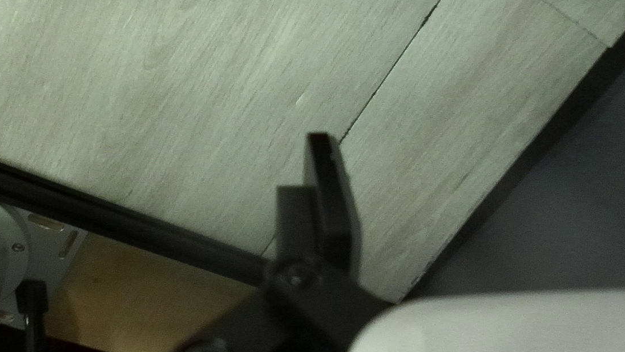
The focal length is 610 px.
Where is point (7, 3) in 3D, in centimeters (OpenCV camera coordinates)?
(-20.0, -11.3, 38.5)

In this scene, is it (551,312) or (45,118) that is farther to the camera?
(45,118)

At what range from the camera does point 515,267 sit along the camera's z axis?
575 mm

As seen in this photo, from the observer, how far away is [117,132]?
1.492 feet

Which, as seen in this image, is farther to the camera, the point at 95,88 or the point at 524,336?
the point at 95,88

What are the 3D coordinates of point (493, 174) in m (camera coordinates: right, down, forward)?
(0.162, -0.002, 0.572)

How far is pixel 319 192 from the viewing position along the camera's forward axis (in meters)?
0.12

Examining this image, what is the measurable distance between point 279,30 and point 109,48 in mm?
122

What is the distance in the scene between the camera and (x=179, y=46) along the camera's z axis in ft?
1.41

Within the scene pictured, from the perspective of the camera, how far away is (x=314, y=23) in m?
0.45

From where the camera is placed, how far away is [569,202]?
0.58m

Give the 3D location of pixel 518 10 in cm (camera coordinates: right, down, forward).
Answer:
(15.8, -12.8, 48.6)

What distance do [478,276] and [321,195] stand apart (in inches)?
20.45

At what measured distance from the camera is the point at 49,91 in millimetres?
424

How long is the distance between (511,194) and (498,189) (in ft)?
0.07

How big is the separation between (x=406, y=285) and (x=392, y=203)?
4.23 inches

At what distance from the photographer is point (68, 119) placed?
0.44 metres

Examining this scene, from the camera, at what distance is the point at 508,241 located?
1.967ft

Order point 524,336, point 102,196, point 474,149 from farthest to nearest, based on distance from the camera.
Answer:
point 474,149 > point 102,196 > point 524,336

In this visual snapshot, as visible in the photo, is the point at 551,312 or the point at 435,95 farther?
the point at 435,95

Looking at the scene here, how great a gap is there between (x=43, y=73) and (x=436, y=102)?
0.30 metres

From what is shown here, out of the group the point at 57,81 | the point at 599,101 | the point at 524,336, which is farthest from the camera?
the point at 599,101

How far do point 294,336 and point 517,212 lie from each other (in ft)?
1.74
